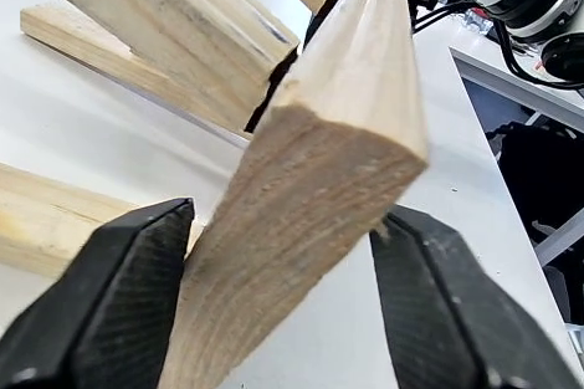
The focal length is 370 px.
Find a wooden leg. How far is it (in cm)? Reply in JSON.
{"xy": [336, 151], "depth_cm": 6.3}
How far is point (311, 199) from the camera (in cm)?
6.8
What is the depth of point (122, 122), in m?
0.258
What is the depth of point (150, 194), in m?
0.220
